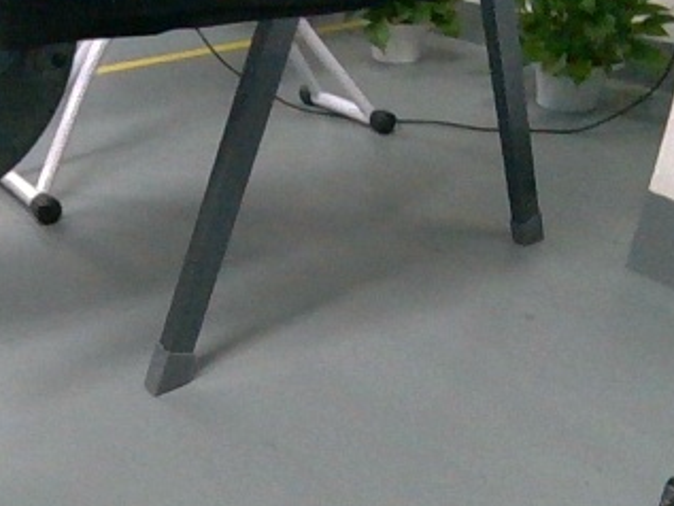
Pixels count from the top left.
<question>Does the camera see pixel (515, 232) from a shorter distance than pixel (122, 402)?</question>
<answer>No</answer>
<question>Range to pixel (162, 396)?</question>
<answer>About 989 millimetres</answer>
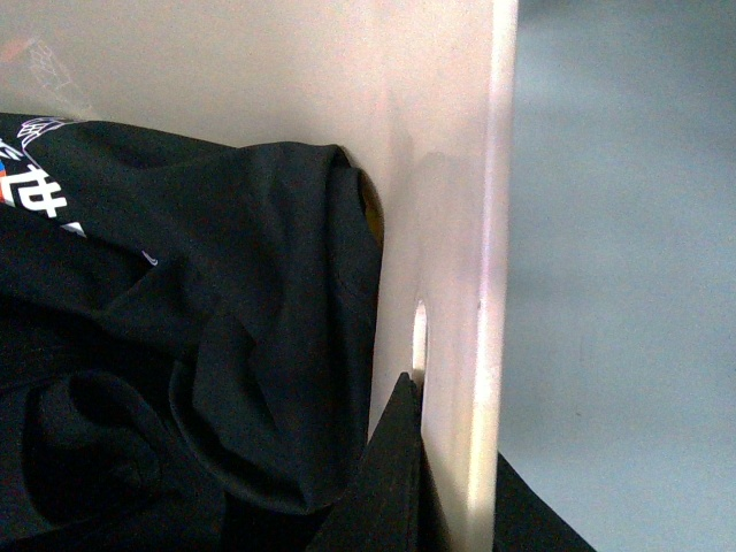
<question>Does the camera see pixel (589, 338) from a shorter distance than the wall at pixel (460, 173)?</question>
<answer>No</answer>
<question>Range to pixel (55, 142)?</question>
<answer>About 216 millimetres</answer>
